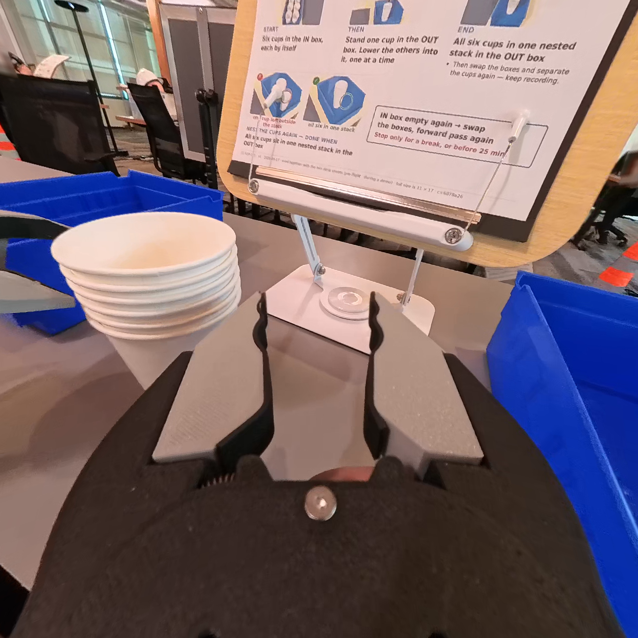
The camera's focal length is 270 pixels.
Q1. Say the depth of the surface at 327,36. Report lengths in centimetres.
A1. It's roughly 23.2cm from the lens.

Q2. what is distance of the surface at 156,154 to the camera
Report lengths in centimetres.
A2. Maybe 260.9cm.

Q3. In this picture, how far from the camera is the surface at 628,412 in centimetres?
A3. About 27.5cm from the camera.

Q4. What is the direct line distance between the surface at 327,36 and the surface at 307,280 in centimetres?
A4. About 26.8cm, straight-line.

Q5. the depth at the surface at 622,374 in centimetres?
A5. About 28.7cm from the camera.

